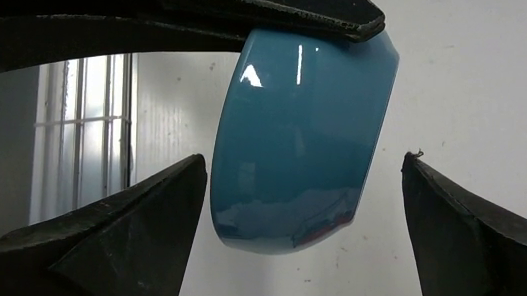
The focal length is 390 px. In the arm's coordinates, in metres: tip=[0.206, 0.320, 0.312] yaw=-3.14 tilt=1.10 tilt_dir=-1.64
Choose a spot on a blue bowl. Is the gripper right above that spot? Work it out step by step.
Blue bowl: at (306, 103)
Where the gripper would land: (301, 165)
Offset right in the picture ≈ -0.003 m
Offset up in the picture ≈ 0.014 m
Picture right, in the arm's axes = (cos(yaw), sin(yaw)) = (cos(-3.14), sin(-3.14)) = (-1.000, -0.002)
Picture up, in the arm's axes = (-sin(yaw), cos(yaw)) = (0.002, -1.000)
Move = offset right × picture right + offset up × picture up = -0.003 × (-1.000, -0.002) + 0.014 × (0.002, -1.000) = (0.003, -0.014) m
Target = tip + move = (0.206, 0.320) + (0.003, -0.014) = (0.209, 0.306) m
Distance to move = √(0.003² + (-0.014)²) = 0.014 m
Lined up (within 0.02 m)? 0.014 < 0.02, so yes
